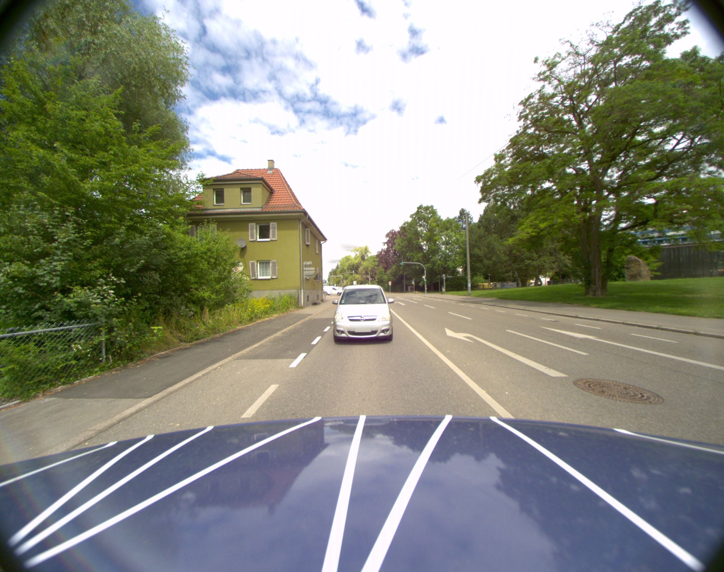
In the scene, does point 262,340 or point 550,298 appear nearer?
point 262,340

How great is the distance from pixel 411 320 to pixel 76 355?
1060 cm

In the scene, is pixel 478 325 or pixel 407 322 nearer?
pixel 478 325

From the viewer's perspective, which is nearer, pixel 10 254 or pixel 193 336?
pixel 10 254

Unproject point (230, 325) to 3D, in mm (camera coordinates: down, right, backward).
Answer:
(1402, -5079, -9740)

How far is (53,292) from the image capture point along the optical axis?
4.18 m

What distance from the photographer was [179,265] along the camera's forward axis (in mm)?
7841

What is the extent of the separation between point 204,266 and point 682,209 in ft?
65.8

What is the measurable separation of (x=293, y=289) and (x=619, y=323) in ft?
56.3

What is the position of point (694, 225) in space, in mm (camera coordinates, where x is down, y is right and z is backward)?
(-2743, 14319, -11005)

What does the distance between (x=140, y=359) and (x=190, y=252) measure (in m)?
3.98

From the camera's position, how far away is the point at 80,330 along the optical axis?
14.8 feet

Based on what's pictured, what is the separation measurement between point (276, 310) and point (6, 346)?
1000cm

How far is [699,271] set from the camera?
29.9 meters

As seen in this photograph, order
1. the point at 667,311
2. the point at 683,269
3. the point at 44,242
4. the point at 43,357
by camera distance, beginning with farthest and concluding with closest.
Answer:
the point at 683,269 > the point at 667,311 > the point at 44,242 > the point at 43,357

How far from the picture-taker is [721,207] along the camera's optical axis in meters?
10.6

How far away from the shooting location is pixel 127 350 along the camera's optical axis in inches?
204

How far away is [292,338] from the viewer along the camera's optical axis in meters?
8.59

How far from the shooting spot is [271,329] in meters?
10.0

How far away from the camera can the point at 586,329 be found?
9123 millimetres

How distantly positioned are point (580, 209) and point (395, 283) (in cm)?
5499

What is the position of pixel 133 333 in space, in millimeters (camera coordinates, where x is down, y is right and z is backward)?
(975, -5056, -5580)

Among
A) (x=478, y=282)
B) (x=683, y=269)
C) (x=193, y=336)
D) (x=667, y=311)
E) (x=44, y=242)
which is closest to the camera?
(x=44, y=242)
